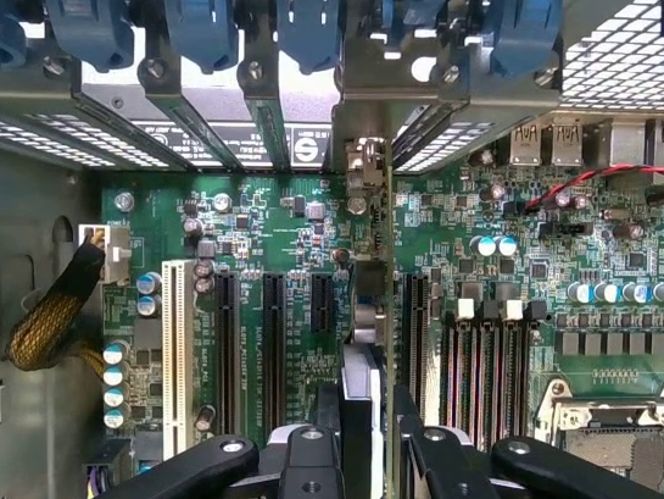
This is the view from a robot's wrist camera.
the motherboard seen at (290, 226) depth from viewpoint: 20.9 cm
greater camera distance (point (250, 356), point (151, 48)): Point (250, 356)
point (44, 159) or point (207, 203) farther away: Point (207, 203)
